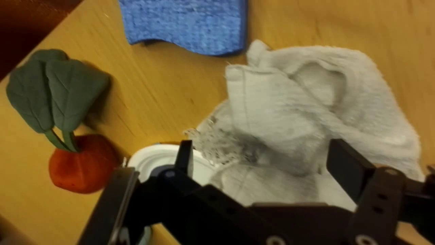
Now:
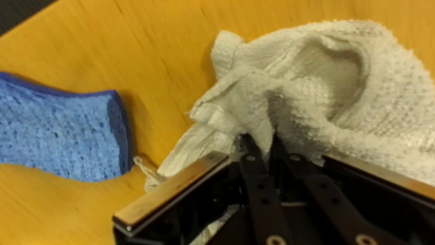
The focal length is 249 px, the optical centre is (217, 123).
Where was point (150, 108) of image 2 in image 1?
out of view
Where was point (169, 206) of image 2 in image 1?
on the gripper
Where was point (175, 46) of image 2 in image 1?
out of view
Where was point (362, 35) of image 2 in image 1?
moved
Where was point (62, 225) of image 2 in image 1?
[179, 117]
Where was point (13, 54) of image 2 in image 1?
out of view
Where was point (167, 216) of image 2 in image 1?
on the gripper
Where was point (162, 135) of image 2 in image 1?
[273, 17]
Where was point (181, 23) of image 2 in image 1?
out of view
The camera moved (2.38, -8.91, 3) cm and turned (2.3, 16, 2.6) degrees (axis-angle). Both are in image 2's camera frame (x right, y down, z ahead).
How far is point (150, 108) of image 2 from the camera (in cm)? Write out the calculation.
Same point in image 1: out of view, so can't triangulate
Depth by eye ~ 17.2 cm
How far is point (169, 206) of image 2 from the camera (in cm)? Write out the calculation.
Same point in image 1: it moves with the camera, so can't triangulate
Depth by eye ~ 9.1 cm
